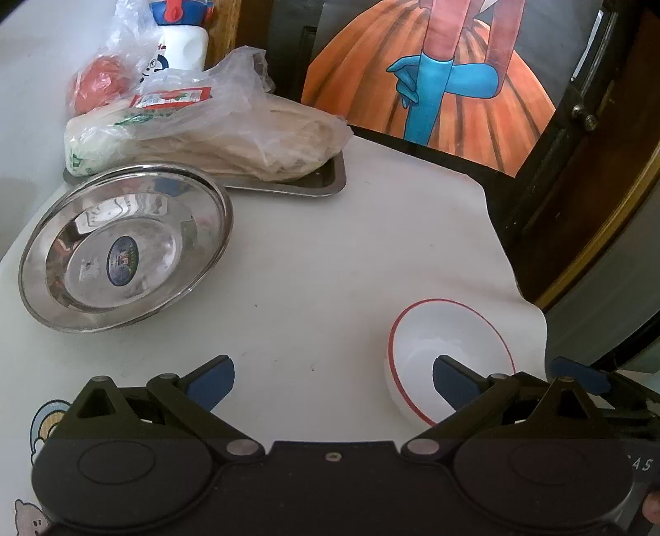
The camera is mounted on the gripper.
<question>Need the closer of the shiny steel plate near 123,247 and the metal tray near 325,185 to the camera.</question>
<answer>The shiny steel plate</answer>
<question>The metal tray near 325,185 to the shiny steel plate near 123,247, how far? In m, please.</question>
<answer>0.192 m</answer>
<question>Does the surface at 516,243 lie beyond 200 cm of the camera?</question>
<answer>No</answer>
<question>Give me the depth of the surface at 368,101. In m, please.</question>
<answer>0.595 m</answer>
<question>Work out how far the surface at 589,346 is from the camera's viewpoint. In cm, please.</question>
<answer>56.4 cm</answer>
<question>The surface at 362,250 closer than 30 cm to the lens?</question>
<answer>Yes</answer>
